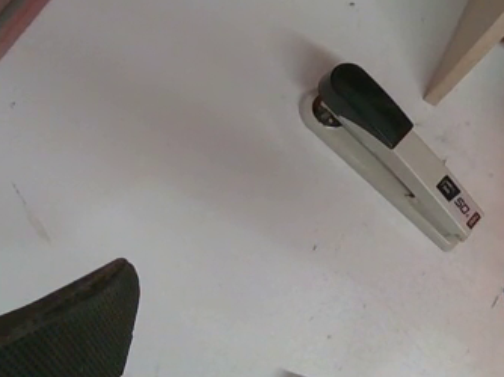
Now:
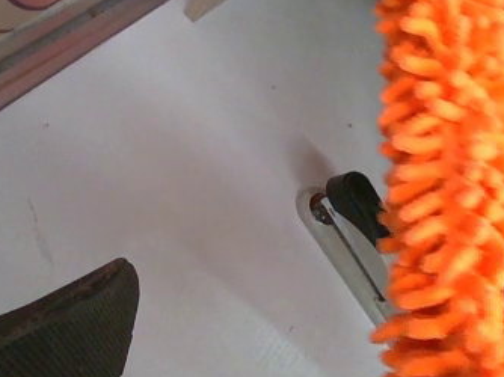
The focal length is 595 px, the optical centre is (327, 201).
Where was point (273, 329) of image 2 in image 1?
[294, 253]
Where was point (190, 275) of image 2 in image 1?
[193, 217]
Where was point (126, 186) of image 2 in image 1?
[107, 143]
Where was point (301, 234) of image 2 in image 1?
[310, 144]
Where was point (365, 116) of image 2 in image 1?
out of view
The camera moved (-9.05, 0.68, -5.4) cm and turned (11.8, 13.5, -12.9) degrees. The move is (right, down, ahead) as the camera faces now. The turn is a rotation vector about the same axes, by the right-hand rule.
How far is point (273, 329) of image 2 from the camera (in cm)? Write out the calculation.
In image 1: (294, 253)
Lens distortion: small
With the camera's turn undone = (294, 253) rotated by (-11.8, -13.5, 12.9) degrees = (119, 359)
Shift in x = 119 - 273 = -154 px
Pixels from centre = 119 - 327 = -208 px
Depth = (focal length * move right - pixels from centre * move ahead) / shift = (595 * (-9.05) - (-208) * (-5.4)) / (-154) = (-5384.75 - 1123.2) / (-154) = -6507.95 / (-154) = 42.3 cm
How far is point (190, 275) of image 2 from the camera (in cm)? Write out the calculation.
In image 1: (193, 217)
Lens distortion: small
With the camera's turn undone = (193, 217) rotated by (-11.8, -13.5, 12.9) degrees = (15, 297)
Shift in x = 15 - 190 = -175 px
Pixels from centre = 15 - 327 = -312 px
Depth = (focal length * move right - pixels from centre * move ahead) / shift = (595 * (-9.05) - (-312) * (-5.4)) / (-175) = (-5384.75 - 1684.8) / (-175) = -7069.55 / (-175) = 40.4 cm
